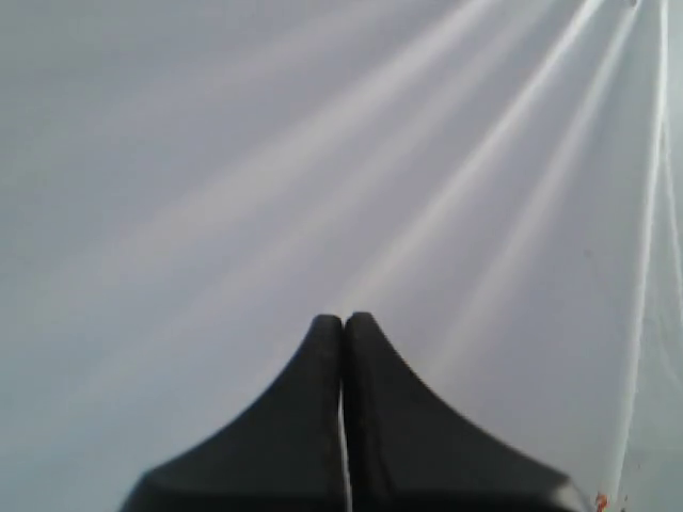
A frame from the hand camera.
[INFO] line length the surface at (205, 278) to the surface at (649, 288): 21.4 inches
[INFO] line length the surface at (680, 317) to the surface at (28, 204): 30.2 inches
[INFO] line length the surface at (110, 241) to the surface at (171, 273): 2.7 inches
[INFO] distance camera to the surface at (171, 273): 21.8 inches
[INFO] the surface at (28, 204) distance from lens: 20.6 inches
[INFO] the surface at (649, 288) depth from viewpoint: 26.3 inches
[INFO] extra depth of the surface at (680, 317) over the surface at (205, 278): 4.4 inches
